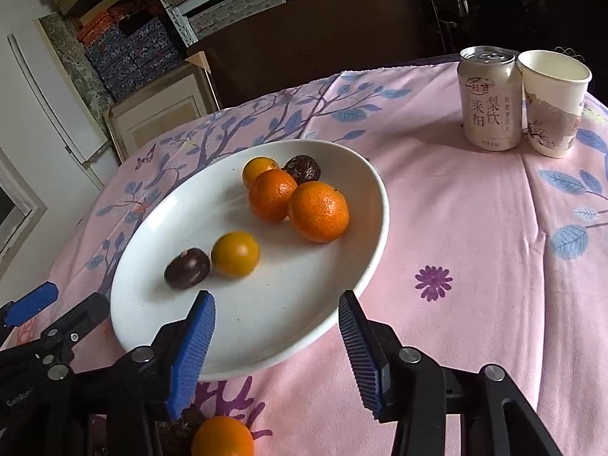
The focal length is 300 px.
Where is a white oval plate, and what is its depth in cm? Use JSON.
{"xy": [271, 312], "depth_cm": 20.5}
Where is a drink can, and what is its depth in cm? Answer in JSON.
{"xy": [488, 72], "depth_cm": 18.0}
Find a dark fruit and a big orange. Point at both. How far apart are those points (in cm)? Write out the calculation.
Dark fruit: pixel (190, 267), depth: about 24.1 cm
Big orange: pixel (318, 211), depth: about 20.6 cm
Difference across the image: about 10.9 cm
Depth difference = 24.1 - 20.6 = 3.5 cm
Total distance = sqrt(difference across the image^2 + depth difference^2) = sqrt(10.9^2 + 3.5^2) = 11.4 cm
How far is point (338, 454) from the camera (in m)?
0.126
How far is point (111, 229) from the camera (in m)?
0.420
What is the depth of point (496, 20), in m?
0.585
